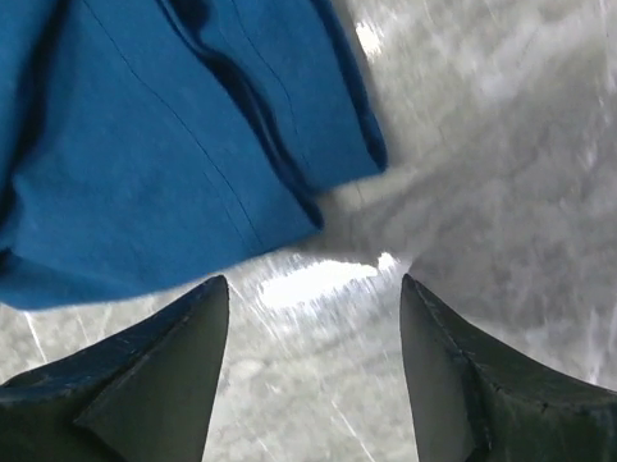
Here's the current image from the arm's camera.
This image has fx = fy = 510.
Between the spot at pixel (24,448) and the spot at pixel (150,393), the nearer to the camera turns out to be the spot at pixel (24,448).
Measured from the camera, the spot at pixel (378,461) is 0.181 m away.
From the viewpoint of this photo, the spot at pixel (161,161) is 0.165 m away.
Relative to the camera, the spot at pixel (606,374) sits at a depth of 0.135 m.
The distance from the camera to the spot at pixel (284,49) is 0.133 m.
